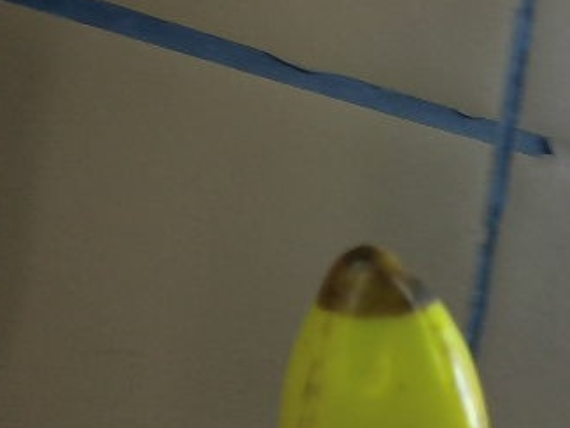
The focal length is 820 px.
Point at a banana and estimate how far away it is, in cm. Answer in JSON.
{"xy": [384, 423], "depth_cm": 12.5}
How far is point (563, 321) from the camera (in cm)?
36.8
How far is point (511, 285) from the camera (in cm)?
35.8
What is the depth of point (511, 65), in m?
0.361
